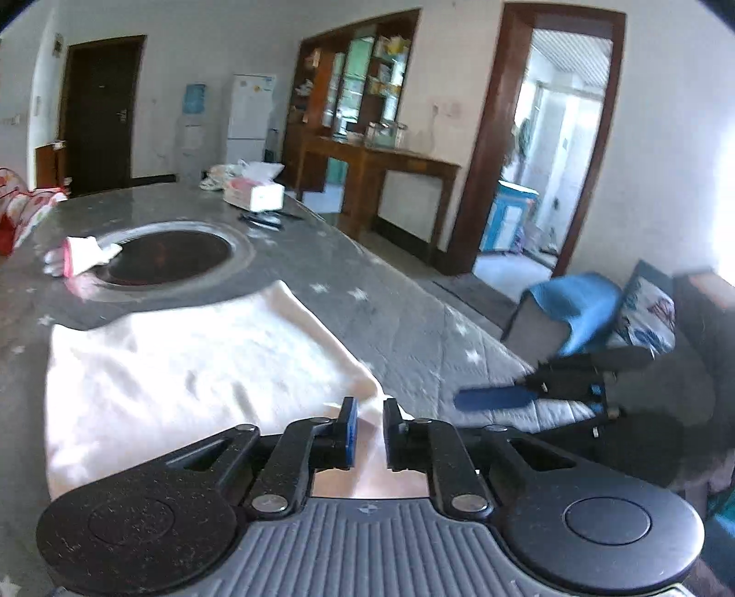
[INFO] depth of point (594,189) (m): 1.39
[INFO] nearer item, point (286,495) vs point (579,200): point (286,495)
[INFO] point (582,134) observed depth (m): 2.98
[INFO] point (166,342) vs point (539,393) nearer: point (539,393)
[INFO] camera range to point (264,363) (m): 0.29
